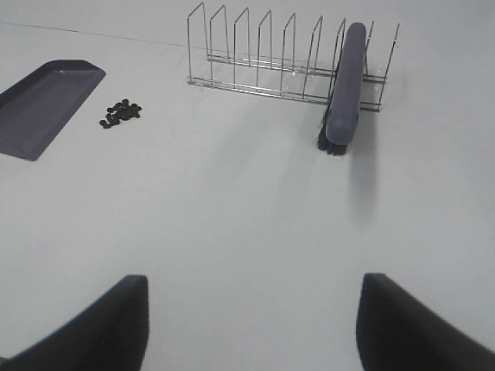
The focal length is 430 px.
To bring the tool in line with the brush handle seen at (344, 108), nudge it right.
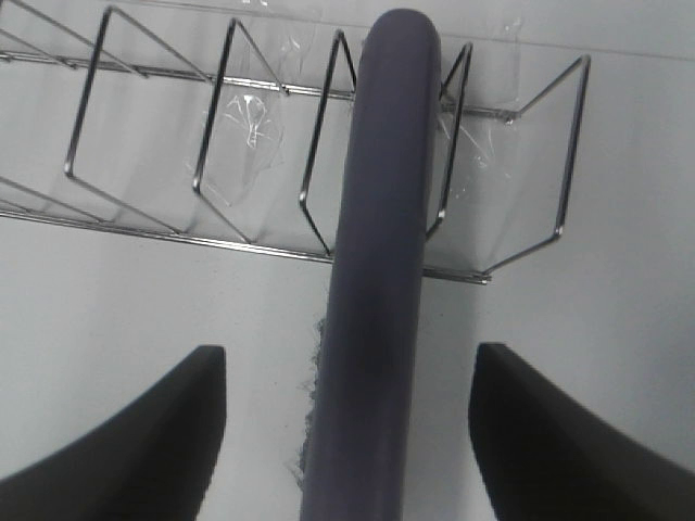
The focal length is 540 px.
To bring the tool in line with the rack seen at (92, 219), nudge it left.
